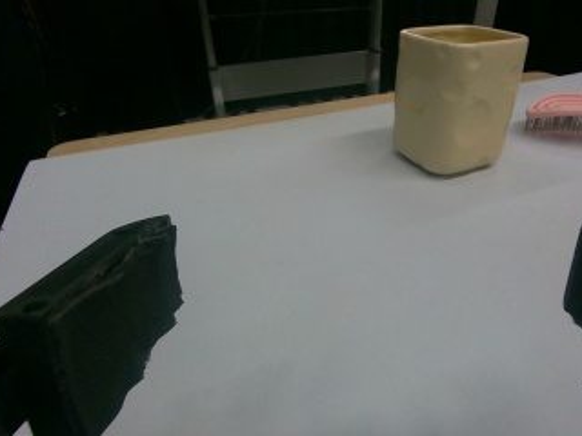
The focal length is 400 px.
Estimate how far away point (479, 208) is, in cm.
30.9
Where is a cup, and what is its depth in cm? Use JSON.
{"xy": [461, 60], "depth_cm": 28.9}
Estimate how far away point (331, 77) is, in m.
1.874
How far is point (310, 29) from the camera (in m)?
1.788
